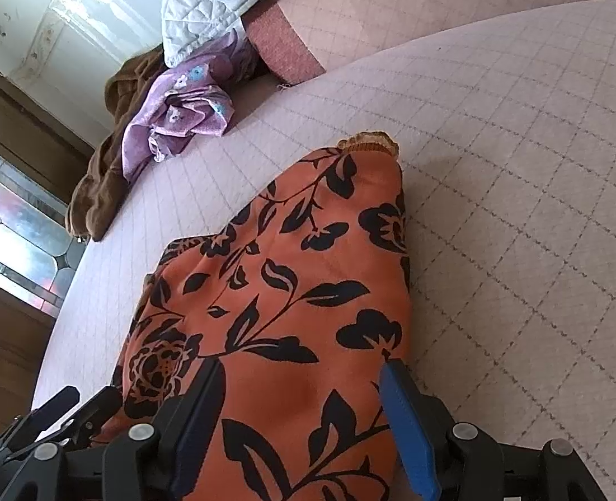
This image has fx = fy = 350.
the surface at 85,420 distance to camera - 165 mm
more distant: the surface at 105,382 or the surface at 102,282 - the surface at 102,282
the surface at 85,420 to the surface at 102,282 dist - 397 mm
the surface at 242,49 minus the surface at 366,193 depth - 305 mm
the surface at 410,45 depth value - 368 mm
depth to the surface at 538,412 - 120 mm
